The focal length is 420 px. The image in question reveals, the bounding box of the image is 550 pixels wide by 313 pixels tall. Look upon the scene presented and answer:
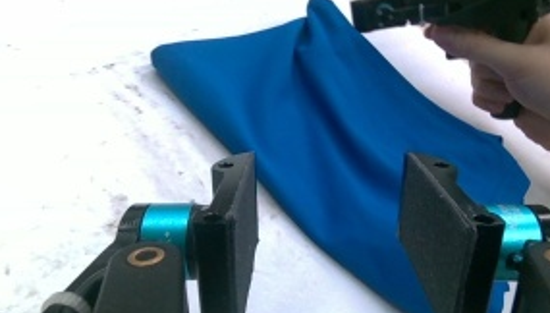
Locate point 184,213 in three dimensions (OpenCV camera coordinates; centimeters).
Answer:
(-1.9, 1.2, 8.7)

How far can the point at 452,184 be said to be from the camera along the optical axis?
0.092 m

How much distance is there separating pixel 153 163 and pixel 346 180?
10.4cm

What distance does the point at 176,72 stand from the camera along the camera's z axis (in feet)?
0.775

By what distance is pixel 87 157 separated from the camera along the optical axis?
0.624 feet

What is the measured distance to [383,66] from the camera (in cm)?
32.5

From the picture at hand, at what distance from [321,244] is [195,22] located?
18.8 centimetres

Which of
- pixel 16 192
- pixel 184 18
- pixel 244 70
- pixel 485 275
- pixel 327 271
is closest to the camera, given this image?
pixel 485 275

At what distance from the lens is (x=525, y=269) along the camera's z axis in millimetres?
69

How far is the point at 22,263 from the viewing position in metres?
0.149

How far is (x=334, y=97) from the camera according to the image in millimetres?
274

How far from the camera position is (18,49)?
22.1cm

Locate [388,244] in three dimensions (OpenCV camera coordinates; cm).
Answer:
(5.7, 4.4, 20.6)

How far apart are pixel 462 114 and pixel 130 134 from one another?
28.3 centimetres

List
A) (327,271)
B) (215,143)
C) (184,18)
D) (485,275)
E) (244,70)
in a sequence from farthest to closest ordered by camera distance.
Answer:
1. (184,18)
2. (244,70)
3. (215,143)
4. (327,271)
5. (485,275)

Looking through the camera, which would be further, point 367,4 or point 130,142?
point 367,4

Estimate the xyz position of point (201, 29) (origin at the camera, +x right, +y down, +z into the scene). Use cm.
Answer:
(-5.0, -8.7, 29.9)

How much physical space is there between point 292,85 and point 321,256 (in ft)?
0.410

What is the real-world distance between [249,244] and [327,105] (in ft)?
0.606

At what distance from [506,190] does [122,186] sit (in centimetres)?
24.9

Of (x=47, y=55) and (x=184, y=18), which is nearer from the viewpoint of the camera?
(x=47, y=55)

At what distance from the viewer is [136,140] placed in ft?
0.680

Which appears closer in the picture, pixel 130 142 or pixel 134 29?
pixel 130 142
